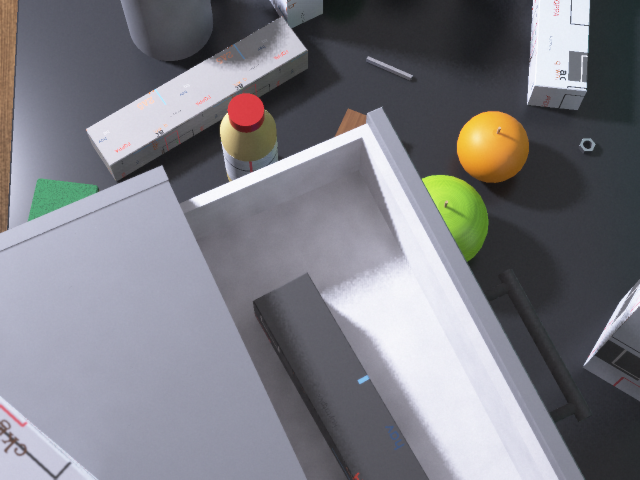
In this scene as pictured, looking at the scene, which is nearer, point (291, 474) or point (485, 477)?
point (291, 474)

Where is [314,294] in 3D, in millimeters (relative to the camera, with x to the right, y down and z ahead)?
(-4, 38, 794)

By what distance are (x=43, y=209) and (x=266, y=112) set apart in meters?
0.22

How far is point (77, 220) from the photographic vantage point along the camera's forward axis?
0.76 meters

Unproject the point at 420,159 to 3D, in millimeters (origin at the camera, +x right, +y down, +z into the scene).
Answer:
(94, -75, 1077)

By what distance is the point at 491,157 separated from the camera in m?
1.02

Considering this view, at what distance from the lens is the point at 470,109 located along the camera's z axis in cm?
109.5

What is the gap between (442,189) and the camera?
0.99m

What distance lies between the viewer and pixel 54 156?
1.07 metres

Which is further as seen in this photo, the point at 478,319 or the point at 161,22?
the point at 161,22

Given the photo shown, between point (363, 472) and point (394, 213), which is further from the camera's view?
point (394, 213)

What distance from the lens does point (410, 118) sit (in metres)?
1.09

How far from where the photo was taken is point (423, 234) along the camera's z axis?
2.579 feet

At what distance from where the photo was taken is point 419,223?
78.9 cm

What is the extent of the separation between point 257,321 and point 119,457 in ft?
0.53

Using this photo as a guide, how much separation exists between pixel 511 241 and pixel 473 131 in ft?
0.35

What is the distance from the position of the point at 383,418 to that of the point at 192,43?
0.48 meters
